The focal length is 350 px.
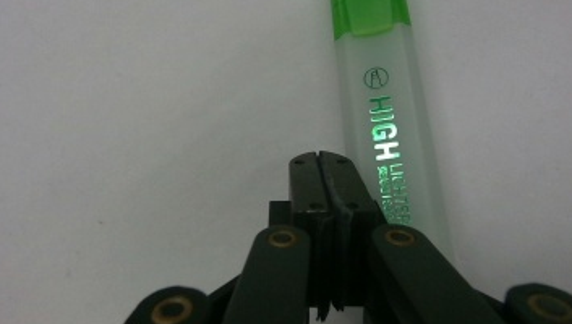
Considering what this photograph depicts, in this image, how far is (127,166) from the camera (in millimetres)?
140

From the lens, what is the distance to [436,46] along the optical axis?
11.9 centimetres

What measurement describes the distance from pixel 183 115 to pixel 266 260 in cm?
9.0

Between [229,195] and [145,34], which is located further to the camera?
[145,34]

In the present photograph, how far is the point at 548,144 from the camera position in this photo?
10.3 cm

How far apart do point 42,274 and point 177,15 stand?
0.12m

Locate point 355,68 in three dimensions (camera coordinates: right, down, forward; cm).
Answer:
(2.4, -3.2, 12.1)

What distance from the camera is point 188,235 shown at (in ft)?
0.41

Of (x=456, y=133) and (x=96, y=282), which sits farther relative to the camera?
(x=96, y=282)

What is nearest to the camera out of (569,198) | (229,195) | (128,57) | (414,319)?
(414,319)

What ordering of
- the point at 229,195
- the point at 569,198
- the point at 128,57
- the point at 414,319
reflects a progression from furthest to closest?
the point at 128,57
the point at 229,195
the point at 569,198
the point at 414,319

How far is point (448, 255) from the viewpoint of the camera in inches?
4.08

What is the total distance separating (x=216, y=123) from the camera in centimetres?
13.4

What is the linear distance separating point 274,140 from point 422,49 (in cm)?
6.0

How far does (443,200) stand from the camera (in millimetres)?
107

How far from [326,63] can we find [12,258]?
148 millimetres

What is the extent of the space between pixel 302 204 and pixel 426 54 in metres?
0.08

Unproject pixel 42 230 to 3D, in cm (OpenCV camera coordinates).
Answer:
(-9.9, 2.8, 14.4)

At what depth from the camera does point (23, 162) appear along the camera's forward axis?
0.15 metres

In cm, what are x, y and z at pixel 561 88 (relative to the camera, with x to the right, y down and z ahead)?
(8.4, -2.3, 10.5)

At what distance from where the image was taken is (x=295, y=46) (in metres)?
0.13

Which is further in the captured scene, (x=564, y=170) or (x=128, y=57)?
(x=128, y=57)

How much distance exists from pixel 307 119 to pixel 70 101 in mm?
108
